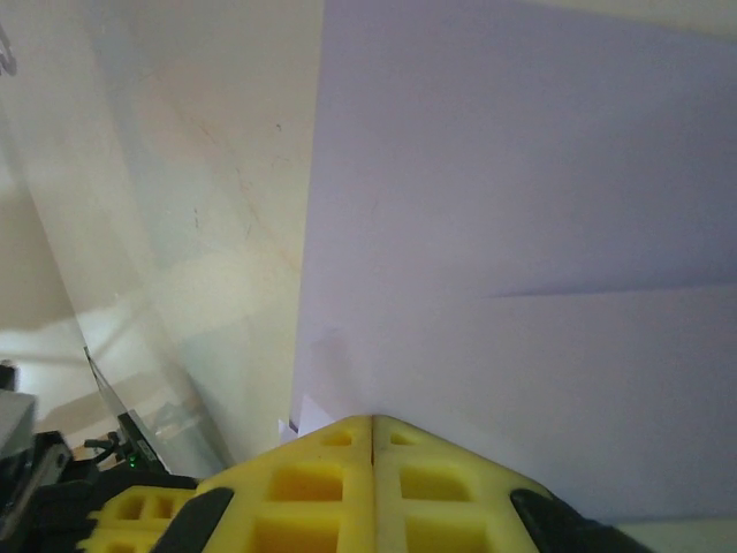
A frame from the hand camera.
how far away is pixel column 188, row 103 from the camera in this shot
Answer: 11.8 centimeters
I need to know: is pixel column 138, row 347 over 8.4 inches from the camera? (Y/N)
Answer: Y
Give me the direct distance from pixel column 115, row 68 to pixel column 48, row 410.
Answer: 65.7 centimeters
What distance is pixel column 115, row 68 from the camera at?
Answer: 15.3 centimeters
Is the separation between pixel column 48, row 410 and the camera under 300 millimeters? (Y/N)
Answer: N
